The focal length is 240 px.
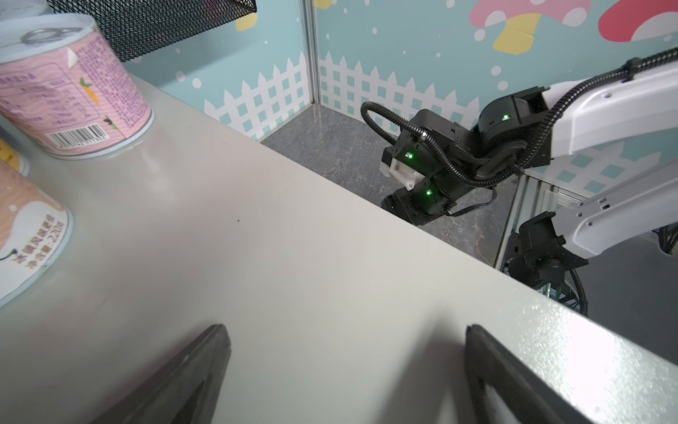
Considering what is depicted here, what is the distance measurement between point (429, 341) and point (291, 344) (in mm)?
59

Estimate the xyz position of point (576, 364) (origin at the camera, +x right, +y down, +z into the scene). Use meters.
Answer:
(0.094, 0.061, 0.096)

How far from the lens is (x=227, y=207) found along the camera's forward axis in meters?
0.145

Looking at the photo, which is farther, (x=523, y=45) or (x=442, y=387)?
(x=523, y=45)

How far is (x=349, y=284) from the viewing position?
0.381 ft

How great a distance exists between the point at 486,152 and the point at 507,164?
26 millimetres

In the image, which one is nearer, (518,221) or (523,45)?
(523,45)

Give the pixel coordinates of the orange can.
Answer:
[25,227]

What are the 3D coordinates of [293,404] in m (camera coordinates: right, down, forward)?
(-0.019, 0.070, 0.089)

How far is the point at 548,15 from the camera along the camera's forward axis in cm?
45.1

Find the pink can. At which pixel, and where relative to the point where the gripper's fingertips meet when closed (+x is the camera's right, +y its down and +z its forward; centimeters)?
(73, 91), offset (-16.8, -11.7, 5.4)

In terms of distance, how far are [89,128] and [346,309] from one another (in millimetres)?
206

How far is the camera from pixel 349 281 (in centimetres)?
11.7

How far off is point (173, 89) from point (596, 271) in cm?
98.4

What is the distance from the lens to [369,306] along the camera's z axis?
11.0 cm

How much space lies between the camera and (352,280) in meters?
0.118

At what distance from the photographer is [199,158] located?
6.78 inches

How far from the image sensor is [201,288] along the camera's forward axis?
0.378ft

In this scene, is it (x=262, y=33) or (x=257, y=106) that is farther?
(x=257, y=106)
